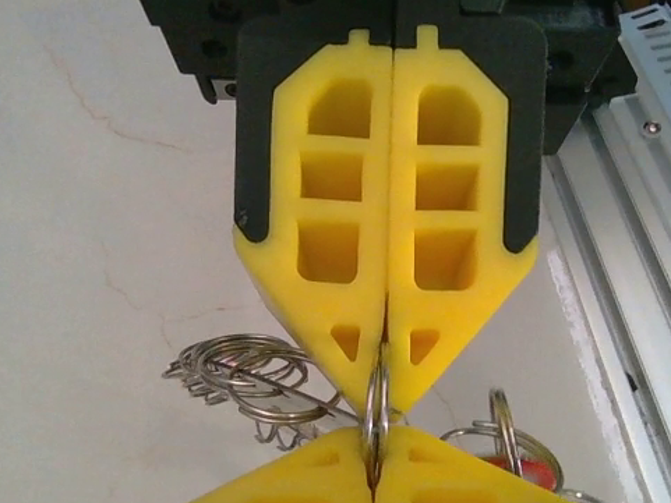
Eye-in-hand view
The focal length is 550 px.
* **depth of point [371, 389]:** 86 millimeters
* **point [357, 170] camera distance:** 93 millimeters
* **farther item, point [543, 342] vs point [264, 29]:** point [543, 342]
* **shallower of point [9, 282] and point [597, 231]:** point [597, 231]
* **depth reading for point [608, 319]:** 274 millimeters
